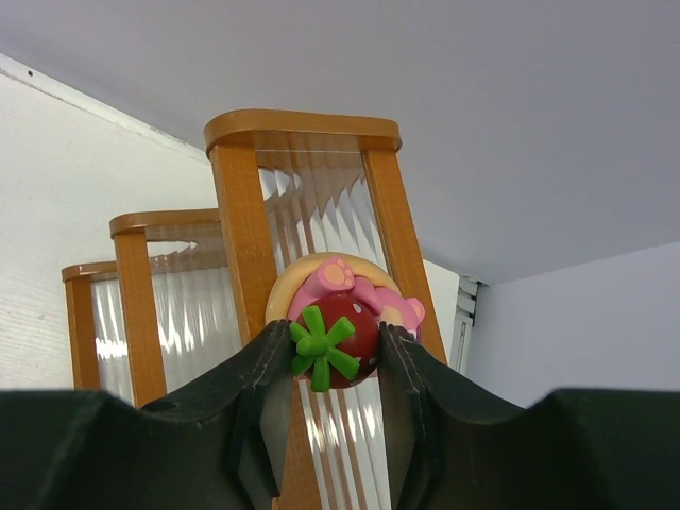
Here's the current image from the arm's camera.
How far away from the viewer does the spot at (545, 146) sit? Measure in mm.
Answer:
368 millimetres
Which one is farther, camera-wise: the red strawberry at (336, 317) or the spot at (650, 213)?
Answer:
the spot at (650, 213)
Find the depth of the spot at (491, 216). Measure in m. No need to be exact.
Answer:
0.49 metres
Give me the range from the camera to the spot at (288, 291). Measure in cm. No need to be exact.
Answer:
16 centimetres
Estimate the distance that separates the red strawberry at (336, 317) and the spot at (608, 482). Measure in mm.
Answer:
111 millimetres
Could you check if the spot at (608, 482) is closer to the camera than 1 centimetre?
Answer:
no
